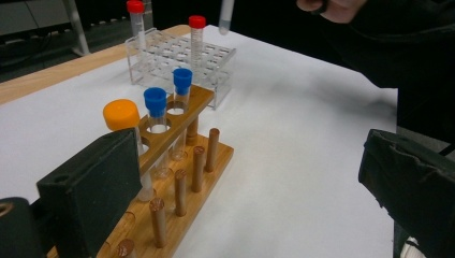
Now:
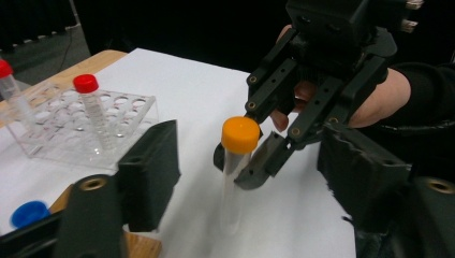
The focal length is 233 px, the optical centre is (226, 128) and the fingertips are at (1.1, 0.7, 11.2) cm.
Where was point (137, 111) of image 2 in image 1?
[222, 57]
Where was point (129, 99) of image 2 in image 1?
[215, 49]
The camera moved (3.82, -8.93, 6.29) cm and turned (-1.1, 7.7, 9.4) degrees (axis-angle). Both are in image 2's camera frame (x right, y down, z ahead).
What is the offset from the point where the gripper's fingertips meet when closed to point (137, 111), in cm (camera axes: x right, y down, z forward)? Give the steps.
Match in image 1: (222, 57)
Lens distortion: small
Without the rotation = (222, 57) rotated by (1.1, -7.7, -9.4) degrees = (178, 55)
Disparity in y = 55 - 111 = -56 px
Pixels from centre = 55 - 128 = -73 px
Depth = (focal length · move down - pixels from centre · move ahead) / disparity = (233 · (-8.93) - (-73) · 6.29) / (-56) = (-2080.69 - (-459.17)) / (-56) = -1621.52 / (-56) = 29.0 cm
Right of the camera = (x - centre x) · depth / focal length = (137 - 226) · 29.0 / 233 = -11.1 cm
Down from the camera = (y - centre y) · depth / focal length = (111 - 128) · 29.0 / 233 = -2.1 cm
From the fingertips = (right, down, depth) - fingertips = (-11.1, -2.1, 29.0) - (1.1, 0.7, 11.2) = (-12.2, -2.8, 17.8) cm
If I closed now, would that point be between the fingertips? no
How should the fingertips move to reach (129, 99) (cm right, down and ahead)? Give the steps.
Match in image 1: (215, 49)
Lens distortion: small
Without the rotation = (215, 49) rotated by (1.1, -7.7, -9.4) degrees = (170, 48)
Disparity in y = 48 - 99 = -51 px
Pixels from centre = 48 - 128 = -80 px
Depth = (focal length · move down - pixels from centre · move ahead) / disparity = (233 · (-8.93) - (-80) · 6.29) / (-51) = (-2080.69 - (-503.2)) / (-51) = -1577.49 / (-51) = 30.9 cm
Right of the camera = (x - centre x) · depth / focal length = (129 - 226) · 30.9 / 233 = -12.9 cm
Down from the camera = (y - centre y) · depth / focal length = (99 - 128) · 30.9 / 233 = -3.8 cm
From the fingertips = (right, down, depth) - fingertips = (-12.9, -3.8, 30.9) - (1.1, 0.7, 11.2) = (-14.0, -4.5, 19.7) cm
If I closed now, would that point be between the fingertips? no
